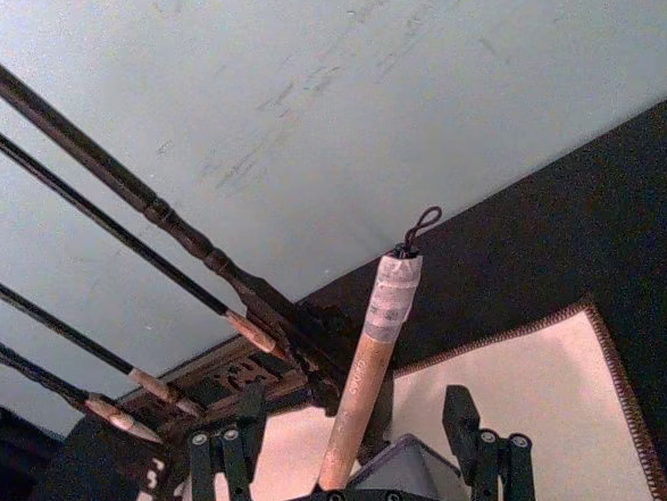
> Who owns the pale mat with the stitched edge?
The photo can't tell us who owns the mat.
> Please estimate how far pixel (152, 285) lies from pixel (573, 340). [centimeters] No need to be exact.
48
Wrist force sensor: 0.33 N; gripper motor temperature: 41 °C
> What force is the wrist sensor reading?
0.33 N
> I'm wondering how far the brush at (360, 376) is from pixel (566, 19). [centimeters] No need to be exact.
28
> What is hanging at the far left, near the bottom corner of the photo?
It is a brush with a dark handle and a pale, pointed tip.
> Is the brush at (360, 376) nearer to the point the photo was taken from than pixel (566, 19)? Reply YES or NO.
YES
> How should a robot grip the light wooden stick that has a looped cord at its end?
It should close its jaws gently around the bare wooden shaft, keeping clear of the cord loop.
